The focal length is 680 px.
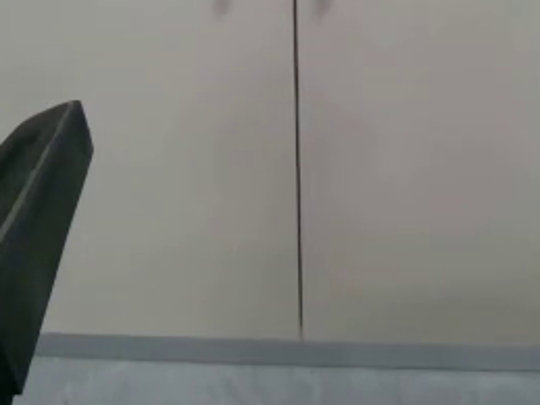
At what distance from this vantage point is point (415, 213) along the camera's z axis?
0.69 metres

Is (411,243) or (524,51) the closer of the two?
(524,51)

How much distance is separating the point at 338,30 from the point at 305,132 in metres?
0.11

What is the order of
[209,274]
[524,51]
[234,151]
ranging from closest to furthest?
[524,51], [234,151], [209,274]

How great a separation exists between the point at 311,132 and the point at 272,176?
0.07 m

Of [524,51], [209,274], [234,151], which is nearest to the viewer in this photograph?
[524,51]

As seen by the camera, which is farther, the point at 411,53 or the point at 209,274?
the point at 209,274

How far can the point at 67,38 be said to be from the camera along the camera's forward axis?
23.47 inches

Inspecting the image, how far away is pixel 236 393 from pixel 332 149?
15.36 inches

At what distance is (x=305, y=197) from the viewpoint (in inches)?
27.07

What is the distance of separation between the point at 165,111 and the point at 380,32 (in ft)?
0.69

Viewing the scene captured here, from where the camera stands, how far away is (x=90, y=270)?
2.549 feet

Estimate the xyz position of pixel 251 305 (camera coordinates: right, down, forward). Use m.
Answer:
(-0.020, 0.116, 0.795)

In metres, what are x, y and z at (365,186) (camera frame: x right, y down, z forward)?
(0.096, -0.017, 0.674)

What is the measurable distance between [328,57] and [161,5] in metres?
0.15

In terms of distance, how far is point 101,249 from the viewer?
75.5cm

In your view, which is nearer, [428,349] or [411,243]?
[411,243]

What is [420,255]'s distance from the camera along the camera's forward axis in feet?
2.38

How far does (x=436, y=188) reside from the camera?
0.67 meters

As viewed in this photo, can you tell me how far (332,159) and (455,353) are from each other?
349 mm

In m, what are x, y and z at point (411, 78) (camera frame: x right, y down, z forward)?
(0.126, -0.110, 0.593)

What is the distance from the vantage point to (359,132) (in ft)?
2.08

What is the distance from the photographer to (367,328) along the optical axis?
0.81 metres
